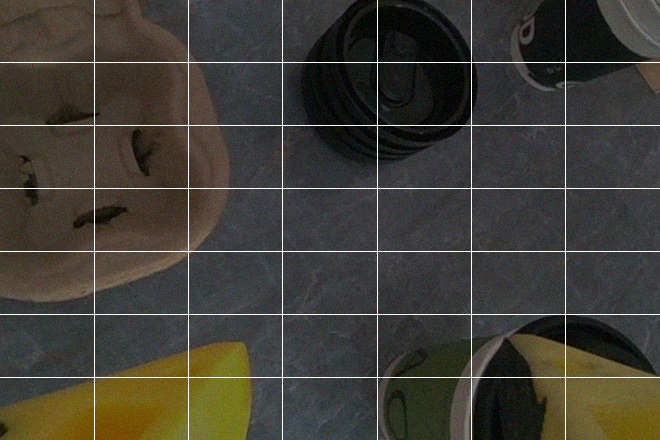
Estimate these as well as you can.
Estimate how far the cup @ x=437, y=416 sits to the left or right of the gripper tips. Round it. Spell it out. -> Three centimetres right
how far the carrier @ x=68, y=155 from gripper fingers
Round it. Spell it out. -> Twenty-one centimetres
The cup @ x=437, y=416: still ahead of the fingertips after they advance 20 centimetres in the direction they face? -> No
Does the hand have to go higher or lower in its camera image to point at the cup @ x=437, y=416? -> Down
